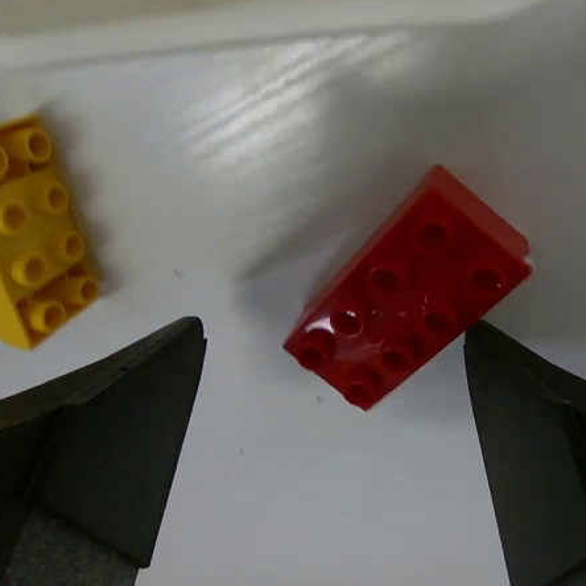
### If the gripper were to line up with the loose brick at (409, 287), would it shift left or right? Tell me briefly.
Hmm, right.

